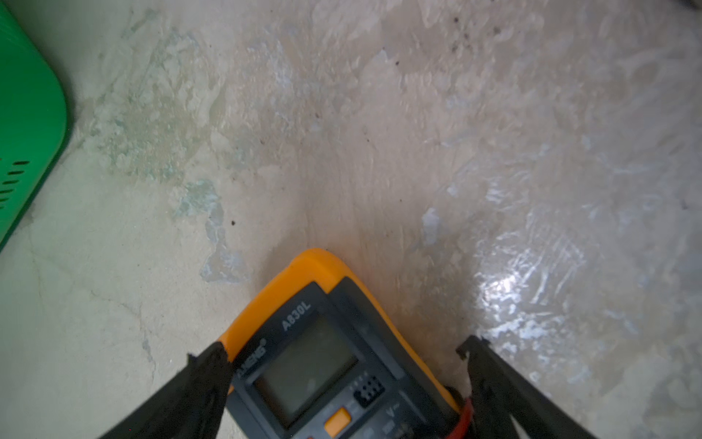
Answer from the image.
In your own frame, how far and which ways do you need to move to touch the multimeter? Reply in plain English.
You'd move 5 mm to the left, 2 mm down and 6 mm back.
